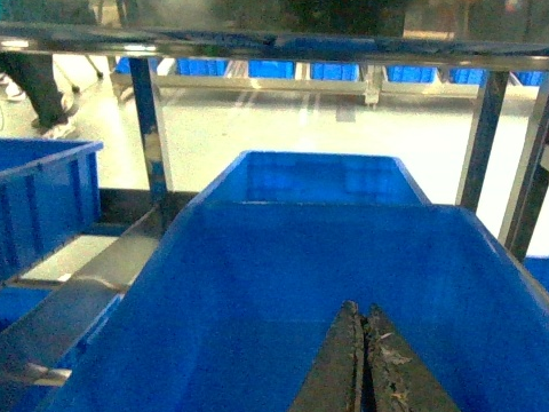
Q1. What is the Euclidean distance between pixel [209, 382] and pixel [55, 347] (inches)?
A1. 9.0 inches

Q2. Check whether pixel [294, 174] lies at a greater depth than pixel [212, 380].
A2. yes

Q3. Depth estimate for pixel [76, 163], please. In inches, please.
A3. 36.4 inches

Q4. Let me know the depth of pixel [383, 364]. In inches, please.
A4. 3.0 inches

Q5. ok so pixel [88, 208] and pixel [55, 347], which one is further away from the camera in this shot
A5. pixel [88, 208]

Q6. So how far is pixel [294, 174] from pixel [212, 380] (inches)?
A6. 21.5 inches

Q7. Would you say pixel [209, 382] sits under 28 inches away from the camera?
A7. yes

